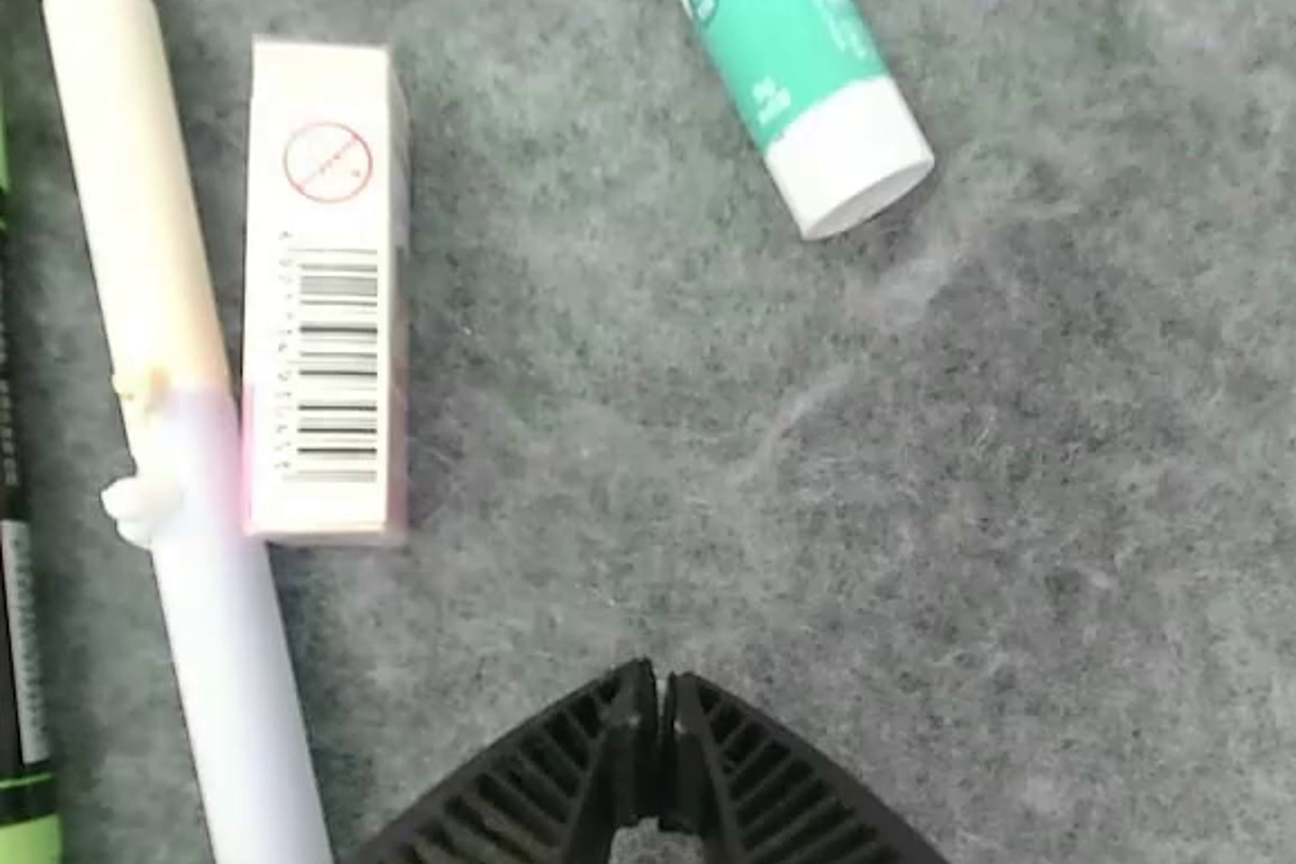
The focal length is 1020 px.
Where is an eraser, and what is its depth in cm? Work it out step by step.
Location: (324, 290)
Edge pixels: (325, 43), (325, 541)
Apparent size = 541 - 43 = 498 px
Actual size ≈ 6.8 cm
Distance from the camera = focal length × actual size / apparent size = 1020 × 6.8 / 498 = 13.9 cm
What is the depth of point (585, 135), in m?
0.158
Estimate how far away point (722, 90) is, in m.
0.162
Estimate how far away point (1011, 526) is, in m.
0.164
